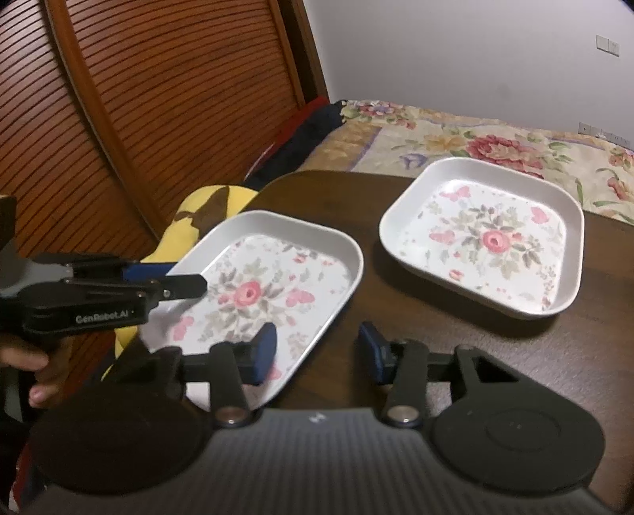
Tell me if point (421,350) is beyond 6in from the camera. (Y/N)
N
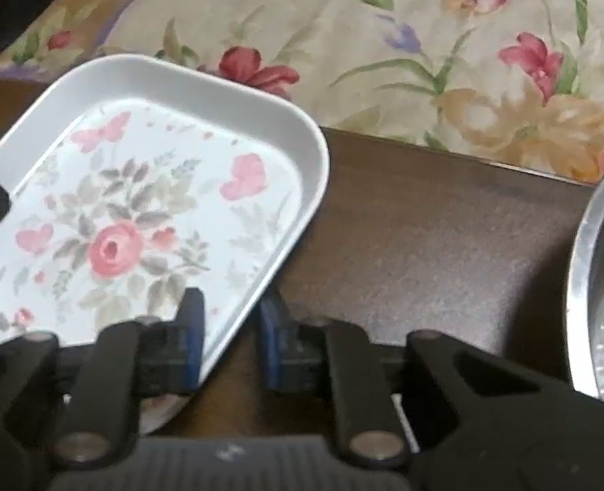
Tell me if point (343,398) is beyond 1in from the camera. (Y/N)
Y
